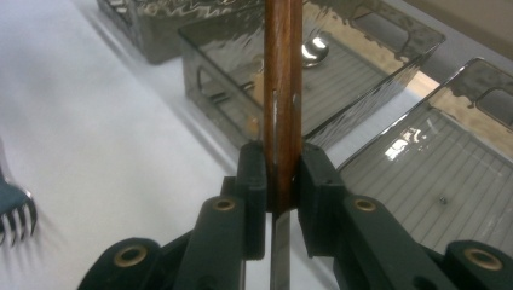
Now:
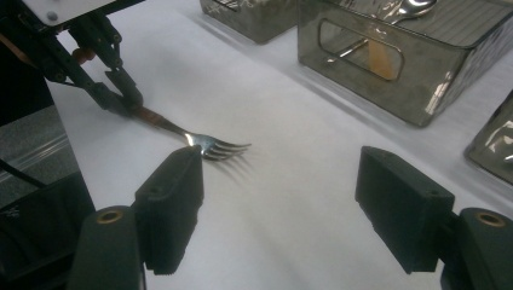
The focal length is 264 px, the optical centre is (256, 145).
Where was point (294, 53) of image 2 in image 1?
[182, 84]
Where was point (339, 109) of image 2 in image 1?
[209, 155]
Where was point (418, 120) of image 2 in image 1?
hidden
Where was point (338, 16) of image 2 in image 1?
[210, 69]
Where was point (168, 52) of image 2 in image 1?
[42, 51]
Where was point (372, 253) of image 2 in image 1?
out of view
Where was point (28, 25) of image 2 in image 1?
out of view
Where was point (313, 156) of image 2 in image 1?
[168, 207]
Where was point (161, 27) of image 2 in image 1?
[41, 15]
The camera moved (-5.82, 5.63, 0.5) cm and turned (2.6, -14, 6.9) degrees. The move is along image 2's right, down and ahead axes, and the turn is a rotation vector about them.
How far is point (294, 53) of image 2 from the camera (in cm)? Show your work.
In image 1: (182, 84)
Lens distortion: small
Corrected for the turn = (182, 84) rotated by (-2.6, 14, -6.9) degrees = (243, 104)
Disparity in x = 243 - 294 = -51 px
Pixels from centre = 243 - 256 = -13 px
Depth = (focal length × move right - pixels from centre × move ahead) / disparity = (264 × (-5.82) - (-13) × 0.5) / (-51) = (-1536.48 - (-6.5)) / (-51) = -1529.98 / (-51) = 30.0 cm
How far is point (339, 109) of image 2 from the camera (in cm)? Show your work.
In image 1: (209, 155)
Lens distortion: small
Corrected for the turn = (209, 155) rotated by (-2.6, 14, -6.9) degrees = (276, 169)
Disparity in x = 276 - 339 = -63 px
Pixels from centre = 276 - 256 = 20 px
Depth = (focal length × move right - pixels from centre × move ahead) / disparity = (264 × (-5.82) - 20 × 0.5) / (-63) = (-1536.48 - 10) / (-63) = -1546.48 / (-63) = 24.5 cm
